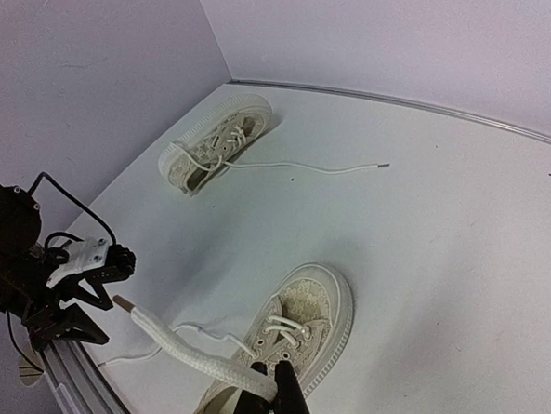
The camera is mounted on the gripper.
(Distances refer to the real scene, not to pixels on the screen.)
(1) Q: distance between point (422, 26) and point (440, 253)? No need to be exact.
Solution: Somewhere around 0.41 metres.
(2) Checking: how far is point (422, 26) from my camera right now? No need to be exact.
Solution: Approximately 0.49 metres.
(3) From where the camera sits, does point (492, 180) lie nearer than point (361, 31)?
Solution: yes
